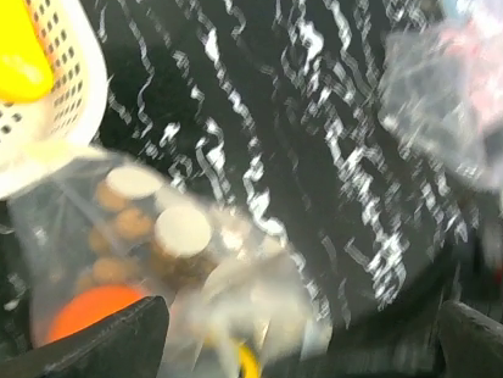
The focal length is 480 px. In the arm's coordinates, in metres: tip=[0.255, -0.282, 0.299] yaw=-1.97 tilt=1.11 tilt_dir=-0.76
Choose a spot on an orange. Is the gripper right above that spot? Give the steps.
Orange: pixel (78, 317)
Spot straight below the gripper: (94, 308)
Error right in the picture ≈ -0.026 m
Error up in the picture ≈ -0.005 m
Picture right, in the arm's axes = (cos(yaw), sin(yaw)) = (cos(-1.97), sin(-1.97)) = (-0.389, -0.921)
Picture up, in the arm's axes = (-sin(yaw), cos(yaw)) = (0.921, -0.389)
Move = error right · picture right + error up · picture up = -0.026 · (-0.389, -0.921) + (-0.005) · (0.921, -0.389) = (0.006, 0.026) m
Goal = tip + move = (0.255, -0.282) + (0.006, 0.026) = (0.261, -0.256) m
Length of the move = √(0.006² + 0.026²) = 0.027 m
Lined up (within 0.02 m)? 0.027 ≥ 0.02, so no
